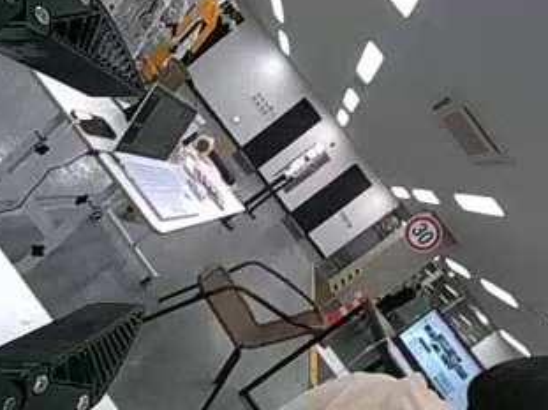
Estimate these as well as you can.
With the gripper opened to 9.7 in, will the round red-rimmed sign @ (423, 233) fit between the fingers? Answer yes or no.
No.
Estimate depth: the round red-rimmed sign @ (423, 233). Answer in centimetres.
From the viewpoint of this photo, the round red-rimmed sign @ (423, 233) is 466.3 cm away.
